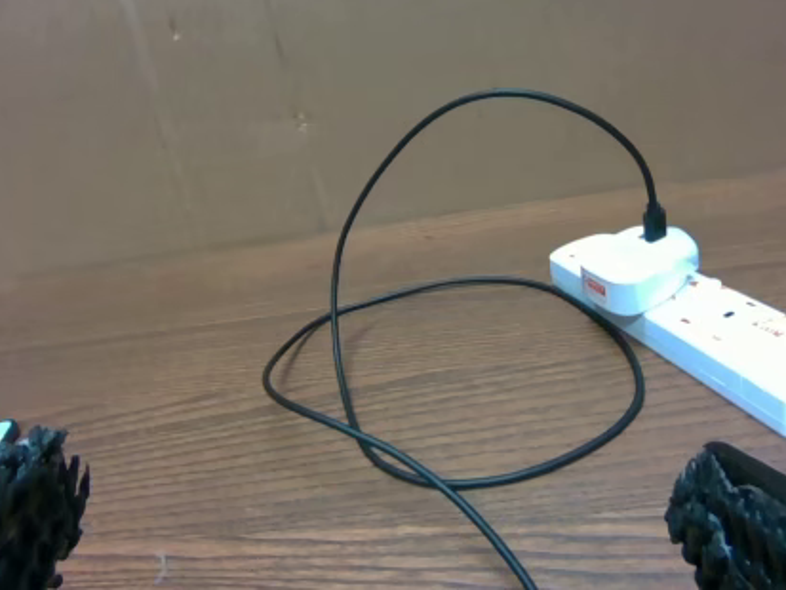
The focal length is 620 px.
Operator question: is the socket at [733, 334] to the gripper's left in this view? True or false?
false
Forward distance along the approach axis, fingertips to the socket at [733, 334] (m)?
0.23 m
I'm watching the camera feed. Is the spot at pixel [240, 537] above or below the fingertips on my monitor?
below
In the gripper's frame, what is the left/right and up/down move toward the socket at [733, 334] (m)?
right: 0.19 m, down: 0.12 m
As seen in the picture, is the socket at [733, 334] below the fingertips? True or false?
false
